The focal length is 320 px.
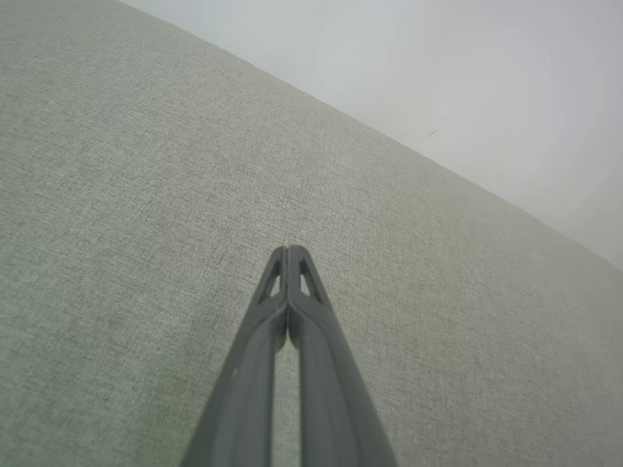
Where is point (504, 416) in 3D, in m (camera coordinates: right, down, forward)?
(0.121, 0.115, 0.196)

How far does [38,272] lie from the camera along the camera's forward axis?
123 millimetres

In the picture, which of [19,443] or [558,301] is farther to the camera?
[558,301]

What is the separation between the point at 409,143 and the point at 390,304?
1.645 feet

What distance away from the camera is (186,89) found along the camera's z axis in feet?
0.866

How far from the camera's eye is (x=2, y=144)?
0.150 metres

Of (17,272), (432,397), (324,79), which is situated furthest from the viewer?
(324,79)

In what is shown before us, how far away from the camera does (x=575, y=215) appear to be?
712 millimetres

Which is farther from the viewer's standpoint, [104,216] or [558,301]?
[558,301]

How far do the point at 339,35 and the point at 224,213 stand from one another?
46.7 centimetres

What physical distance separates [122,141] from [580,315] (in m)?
0.430

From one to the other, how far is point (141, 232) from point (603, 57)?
0.735 metres

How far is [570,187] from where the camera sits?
0.673 metres

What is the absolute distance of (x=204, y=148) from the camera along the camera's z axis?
21.9 centimetres

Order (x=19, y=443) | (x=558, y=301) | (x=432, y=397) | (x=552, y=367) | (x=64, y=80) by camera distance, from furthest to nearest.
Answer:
(x=558, y=301) > (x=552, y=367) > (x=64, y=80) > (x=432, y=397) > (x=19, y=443)

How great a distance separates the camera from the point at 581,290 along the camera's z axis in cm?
36.6

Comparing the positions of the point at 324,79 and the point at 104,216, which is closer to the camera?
the point at 104,216

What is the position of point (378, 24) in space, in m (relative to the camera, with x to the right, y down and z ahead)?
(0.105, -0.332, 0.515)

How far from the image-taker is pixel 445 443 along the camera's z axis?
167mm

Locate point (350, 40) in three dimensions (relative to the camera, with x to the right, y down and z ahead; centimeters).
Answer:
(6.2, -31.6, 52.8)

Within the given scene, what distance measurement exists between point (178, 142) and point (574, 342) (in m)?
0.367

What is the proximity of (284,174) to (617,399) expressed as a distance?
332 mm

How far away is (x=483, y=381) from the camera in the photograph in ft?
0.671
